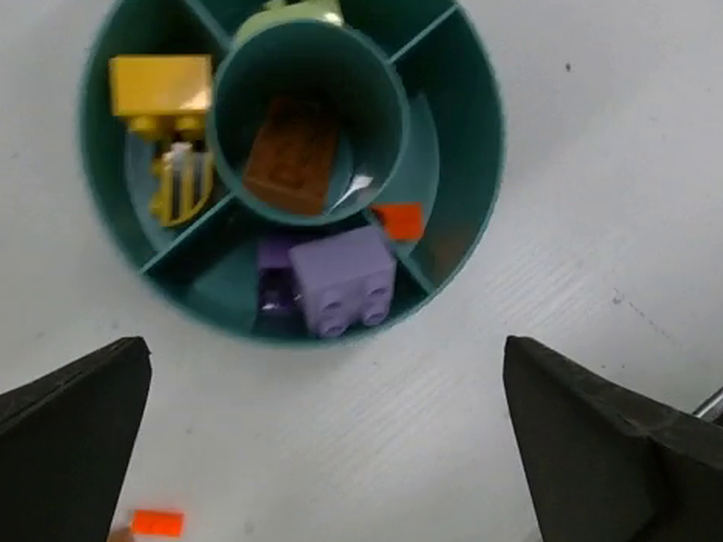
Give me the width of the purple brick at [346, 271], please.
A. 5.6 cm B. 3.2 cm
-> B.
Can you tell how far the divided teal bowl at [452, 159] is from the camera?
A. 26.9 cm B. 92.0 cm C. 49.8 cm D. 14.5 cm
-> A.
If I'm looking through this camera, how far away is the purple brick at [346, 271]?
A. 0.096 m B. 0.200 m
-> B.
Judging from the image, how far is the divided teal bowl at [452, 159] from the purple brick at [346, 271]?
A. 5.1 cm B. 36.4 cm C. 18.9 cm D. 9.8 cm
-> D.
